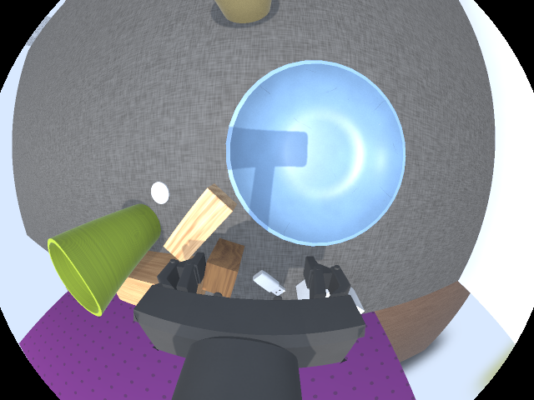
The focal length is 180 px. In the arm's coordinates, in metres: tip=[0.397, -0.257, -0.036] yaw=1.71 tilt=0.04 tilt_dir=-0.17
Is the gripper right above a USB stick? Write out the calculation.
USB stick: at (268, 282)
Going straight down, the gripper lands at: (256, 248)
Gap right in the image ≈ 0.012 m
Gap up in the image ≈ -0.039 m
Image right, in the arm's axes = (cos(yaw), sin(yaw)) = (cos(1.71), sin(1.71)) = (-0.139, 0.990)
Image up, in the arm's axes = (-sin(yaw), cos(yaw)) = (-0.990, -0.139)
Move = gap right * image right + gap up * image up = 0.012 * (-0.139, 0.990) + (-0.039) * (-0.990, -0.139) = (0.037, 0.017) m
Goal = tip + move = (0.397, -0.257) + (0.037, 0.017) = (0.434, -0.240) m
Distance to move = sqrt(0.037^2 + 0.017^2) = 0.041 m
Lined up (within 0.02 m)? 0.041 >= 0.02, so no
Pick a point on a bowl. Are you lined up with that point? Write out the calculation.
Bowl: at (315, 152)
Going straight down, the gripper lands at: (256, 248)
Gap right in the image ≈ 0.048 m
Gap up in the image ≈ 0.093 m
Image right, in the arm's axes = (cos(yaw), sin(yaw)) = (cos(1.71), sin(1.71)) = (-0.139, 0.990)
Image up, in the arm's axes = (-sin(yaw), cos(yaw)) = (-0.990, -0.139)
Move = gap right * image right + gap up * image up = 0.048 * (-0.139, 0.990) + 0.093 * (-0.990, -0.139) = (-0.099, 0.035) m
Goal = tip + move = (0.397, -0.257) + (-0.099, 0.035) = (0.298, -0.222) m
Distance to move = sqrt((-0.099)^2 + 0.035^2) = 0.105 m
Lined up (within 0.02 m)? 0.105 >= 0.02, so no
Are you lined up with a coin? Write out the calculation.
Coin: at (160, 192)
Going straight down, the gripper lands at: (256, 248)
Gap right in the image ≈ -0.096 m
Gap up in the image ≈ 0.054 m
Image right, in the arm's axes = (cos(yaw), sin(yaw)) = (cos(1.71), sin(1.71)) = (-0.139, 0.990)
Image up, in the arm's axes = (-sin(yaw), cos(yaw)) = (-0.990, -0.139)
Move = gap right * image right + gap up * image up = -0.096 * (-0.139, 0.990) + 0.054 * (-0.990, -0.139) = (-0.040, -0.103) m
Goal = tip + move = (0.397, -0.257) + (-0.040, -0.103) = (0.357, -0.360) m
Distance to move = sqrt((-0.040)^2 + (-0.103)^2) = 0.110 m
Lined up (within 0.02 m)? 0.110 >= 0.02, so no
